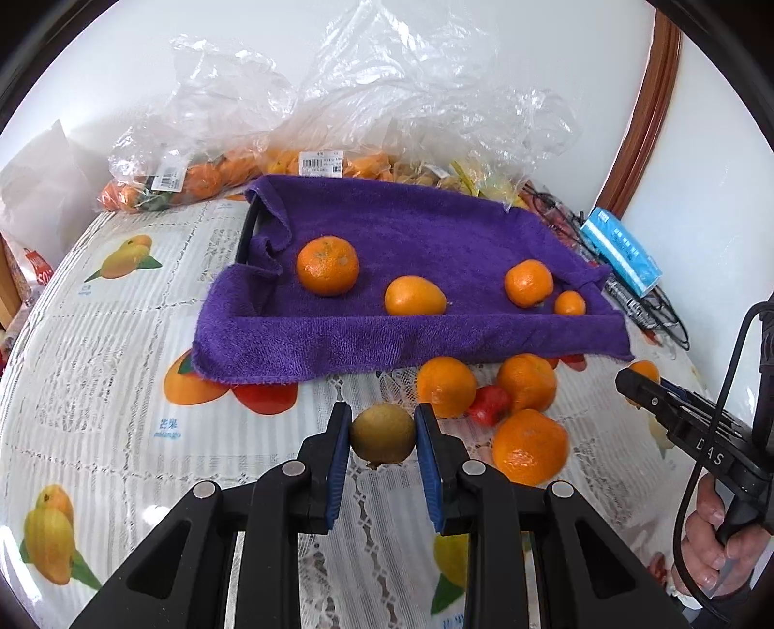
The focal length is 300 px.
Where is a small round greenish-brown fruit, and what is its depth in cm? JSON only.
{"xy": [382, 433], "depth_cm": 10.5}
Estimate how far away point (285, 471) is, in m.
0.075
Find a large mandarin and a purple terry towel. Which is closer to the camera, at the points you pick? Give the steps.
Large mandarin: pixel (328, 265), depth ~ 18.0 cm
Purple terry towel: pixel (411, 232), depth ~ 28.5 cm
Compare the depths: 18.0 < 28.5
Answer: large mandarin
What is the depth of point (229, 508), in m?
0.064
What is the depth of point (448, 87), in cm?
15.8
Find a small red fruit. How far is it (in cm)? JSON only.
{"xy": [491, 410], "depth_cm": 15.3}
